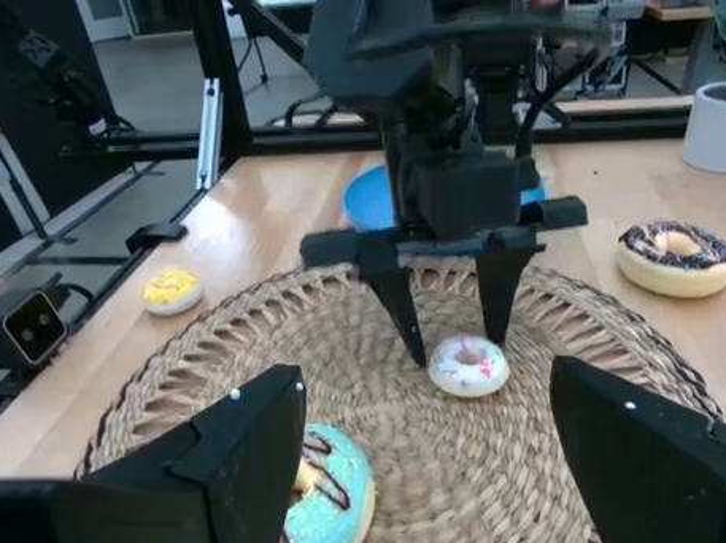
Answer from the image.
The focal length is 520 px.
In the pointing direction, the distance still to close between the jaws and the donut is 173 mm.
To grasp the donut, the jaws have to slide right.
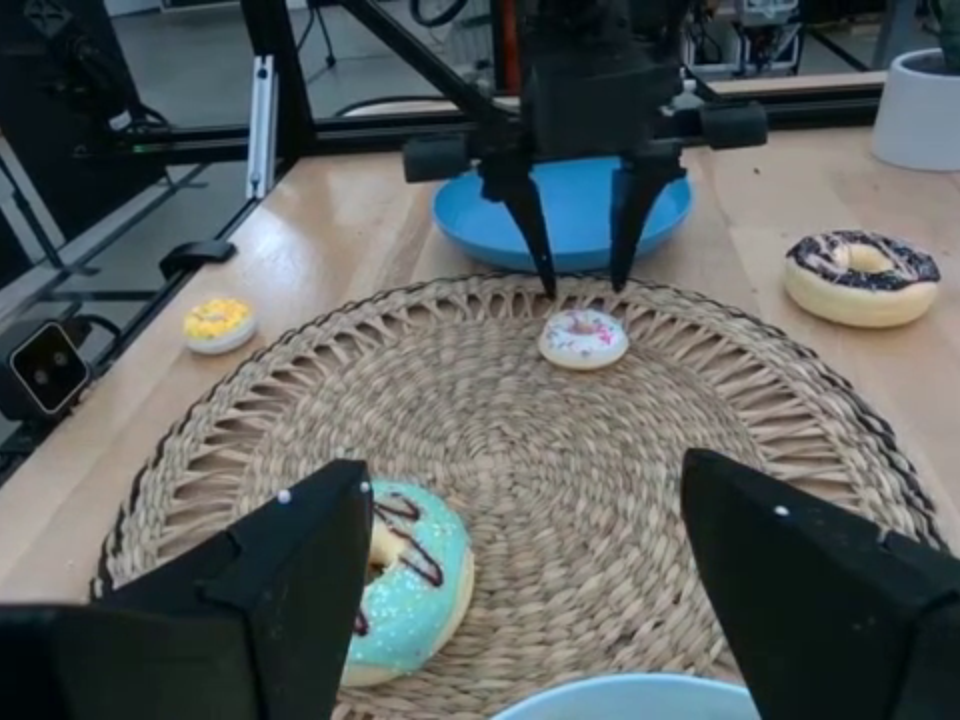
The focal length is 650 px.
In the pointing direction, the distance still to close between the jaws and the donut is 246 mm.
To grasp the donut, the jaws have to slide right.
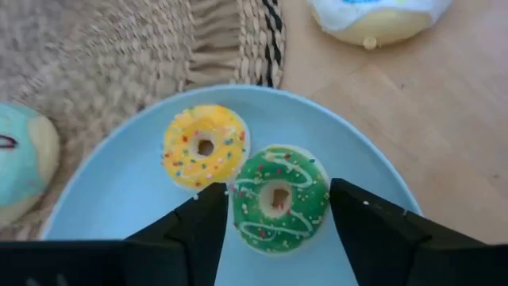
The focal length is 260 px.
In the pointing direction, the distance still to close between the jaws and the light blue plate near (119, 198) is 28 mm.
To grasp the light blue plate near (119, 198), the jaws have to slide left.
